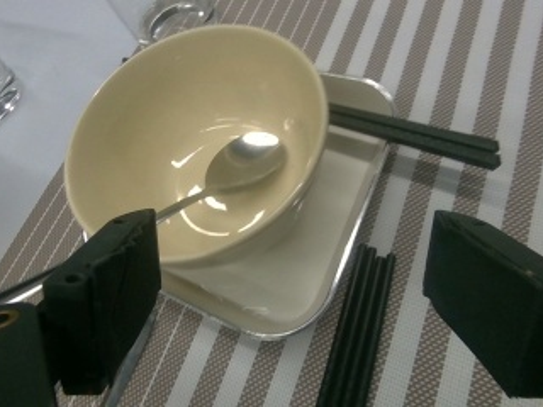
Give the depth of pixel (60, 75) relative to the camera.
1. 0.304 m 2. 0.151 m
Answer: 1
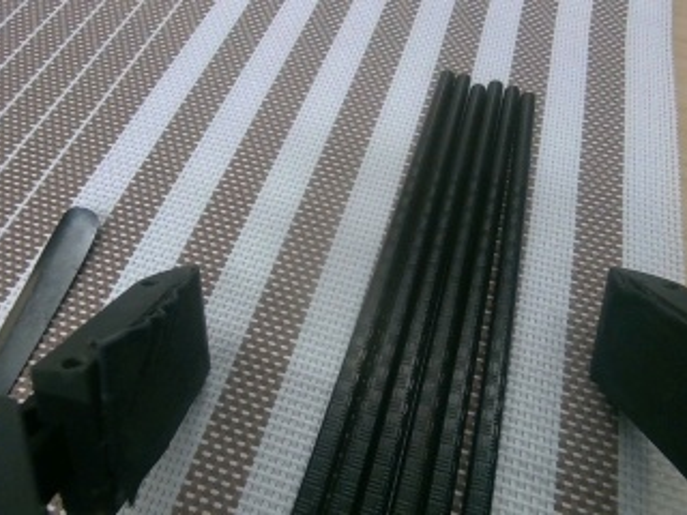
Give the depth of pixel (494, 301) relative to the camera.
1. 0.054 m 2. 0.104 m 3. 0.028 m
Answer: 2
